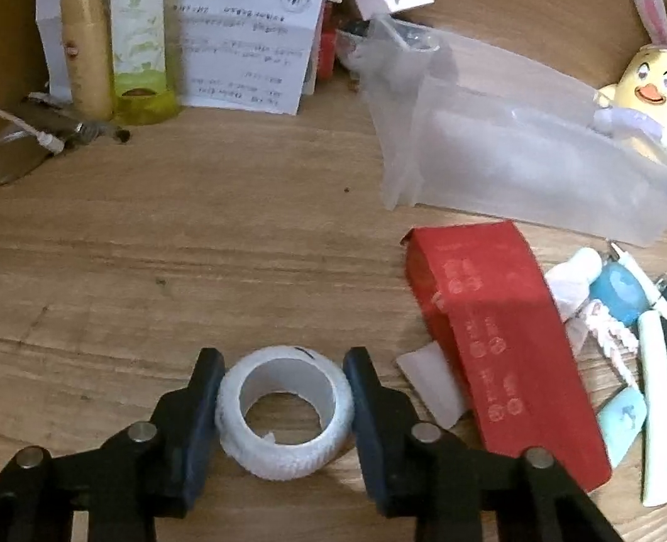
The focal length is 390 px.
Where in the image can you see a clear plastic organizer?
[525,150]

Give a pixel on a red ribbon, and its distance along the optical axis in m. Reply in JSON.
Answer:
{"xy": [493, 339], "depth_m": 0.133}

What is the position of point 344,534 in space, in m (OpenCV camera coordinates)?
(0.006, 0.082, 0.101)

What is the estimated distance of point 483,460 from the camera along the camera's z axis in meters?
0.076

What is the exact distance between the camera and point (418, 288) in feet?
0.542

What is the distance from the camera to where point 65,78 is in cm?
22.5

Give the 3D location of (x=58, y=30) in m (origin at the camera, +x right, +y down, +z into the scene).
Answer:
(-0.198, -0.182, 0.192)

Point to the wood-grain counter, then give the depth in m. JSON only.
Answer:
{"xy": [173, 246], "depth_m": 0.166}

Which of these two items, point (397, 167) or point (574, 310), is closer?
point (574, 310)

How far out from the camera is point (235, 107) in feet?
0.877

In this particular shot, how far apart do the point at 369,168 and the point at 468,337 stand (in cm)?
13.8

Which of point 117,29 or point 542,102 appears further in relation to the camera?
point 542,102

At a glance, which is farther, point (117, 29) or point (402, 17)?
point (402, 17)

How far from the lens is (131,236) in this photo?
16.6 cm

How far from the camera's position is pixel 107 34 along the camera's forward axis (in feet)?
0.607

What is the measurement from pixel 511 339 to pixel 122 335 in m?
0.148

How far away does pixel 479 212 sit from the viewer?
0.733ft

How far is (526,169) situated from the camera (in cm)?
19.6

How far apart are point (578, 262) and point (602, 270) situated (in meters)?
0.024

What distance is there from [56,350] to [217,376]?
7.4cm

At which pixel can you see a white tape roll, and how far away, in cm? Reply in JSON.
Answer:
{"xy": [283, 411], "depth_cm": 12.6}
